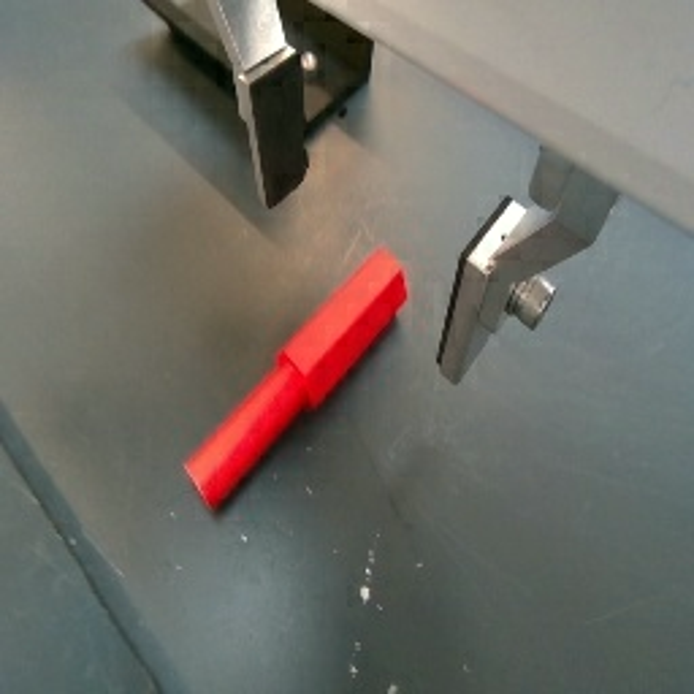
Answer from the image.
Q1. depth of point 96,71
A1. Maybe 24.9 centimeters.

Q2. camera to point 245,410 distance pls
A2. 14.8 centimeters.

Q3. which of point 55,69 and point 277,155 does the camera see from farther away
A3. Farther: point 55,69

